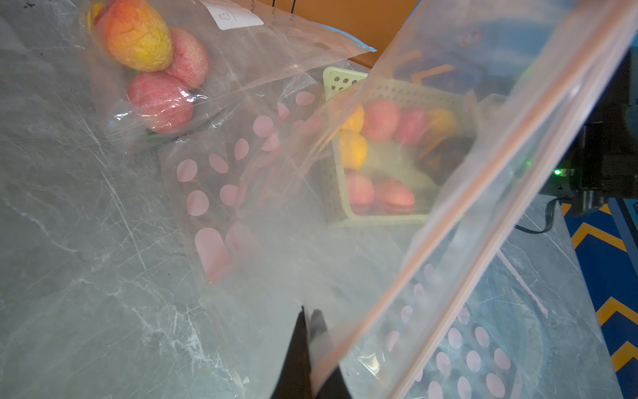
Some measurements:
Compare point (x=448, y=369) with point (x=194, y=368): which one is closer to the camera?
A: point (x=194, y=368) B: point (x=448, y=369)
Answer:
A
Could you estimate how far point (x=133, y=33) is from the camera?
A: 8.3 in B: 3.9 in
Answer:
A
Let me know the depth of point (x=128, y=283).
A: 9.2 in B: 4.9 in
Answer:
A
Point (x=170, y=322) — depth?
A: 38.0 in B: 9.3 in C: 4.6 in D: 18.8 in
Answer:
B
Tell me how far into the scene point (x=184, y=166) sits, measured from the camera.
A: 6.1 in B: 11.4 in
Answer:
B
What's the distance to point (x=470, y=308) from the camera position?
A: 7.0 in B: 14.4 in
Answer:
B
